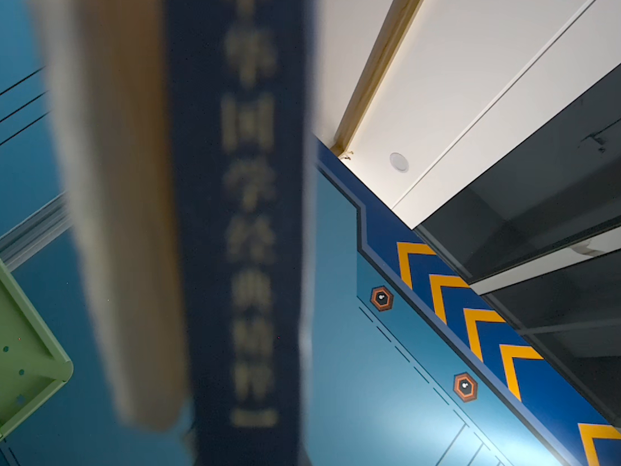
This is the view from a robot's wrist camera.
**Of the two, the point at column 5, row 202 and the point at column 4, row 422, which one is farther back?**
the point at column 5, row 202

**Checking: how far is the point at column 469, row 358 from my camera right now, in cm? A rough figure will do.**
75 centimeters

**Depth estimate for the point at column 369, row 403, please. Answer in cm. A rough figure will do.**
69 centimeters

